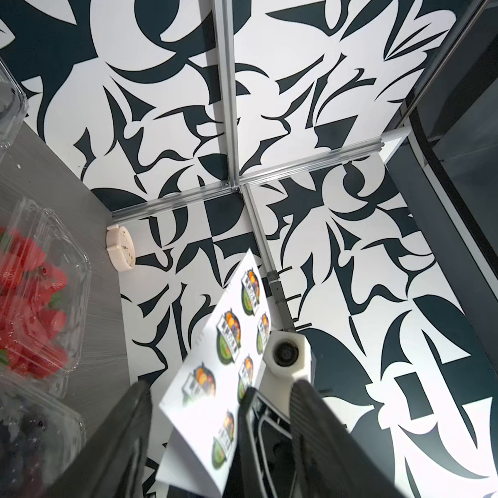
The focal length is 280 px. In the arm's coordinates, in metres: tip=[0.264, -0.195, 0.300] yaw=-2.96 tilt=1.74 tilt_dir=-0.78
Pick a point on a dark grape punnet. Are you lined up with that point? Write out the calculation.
Dark grape punnet: at (8, 439)
Where the gripper would land if it went straight down: (174, 410)
Offset right in the picture ≈ 0.036 m (measured parallel to the ground, though from here the point appears left of the landing spot)
Offset up in the picture ≈ 0.173 m (measured parallel to the ground, though from here the point appears below the landing spot)
Picture right, in the arm's axes = (cos(yaw), sin(yaw)) = (cos(-2.96), sin(-2.96)) = (-0.984, -0.181)
Picture up, in the arm's axes = (-sin(yaw), cos(yaw)) = (0.181, -0.984)
Move = offset right × picture right + offset up × picture up = 0.036 × (-0.984, -0.181) + 0.173 × (0.181, -0.984) = (-0.004, -0.177) m
Target = tip + move = (0.264, -0.195) + (-0.004, -0.177) = (0.260, -0.372) m
Distance to move = √((-0.004)² + (-0.177)²) = 0.177 m
Lined up (within 0.02 m)? 0.177 ≥ 0.02, so no
